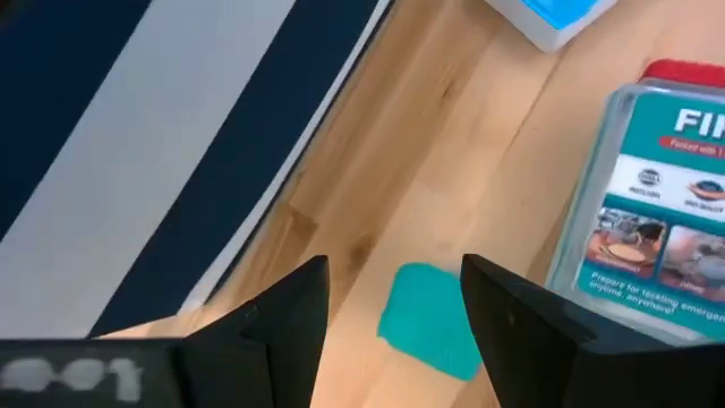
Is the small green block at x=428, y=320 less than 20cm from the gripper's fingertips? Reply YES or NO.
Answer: YES.
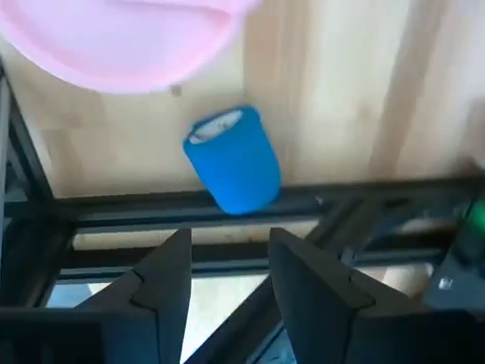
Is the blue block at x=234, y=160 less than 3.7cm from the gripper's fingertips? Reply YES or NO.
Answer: NO.
